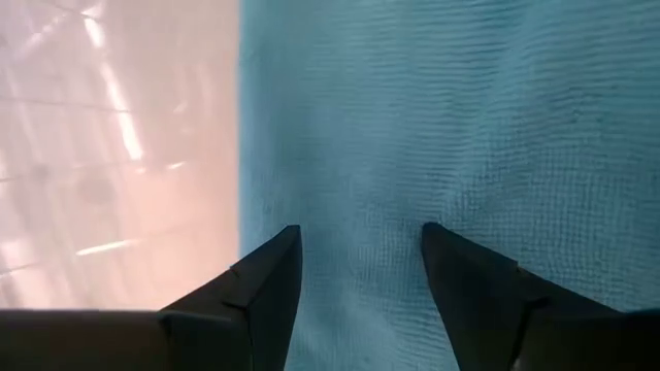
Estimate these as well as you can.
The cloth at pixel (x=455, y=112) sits 103 mm from the camera.
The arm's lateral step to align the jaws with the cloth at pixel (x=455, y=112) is 28 mm right.
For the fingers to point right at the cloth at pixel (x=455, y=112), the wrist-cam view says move up.
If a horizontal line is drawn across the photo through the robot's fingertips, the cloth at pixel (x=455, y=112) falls above it.
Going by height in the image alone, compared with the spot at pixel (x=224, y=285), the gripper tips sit higher.
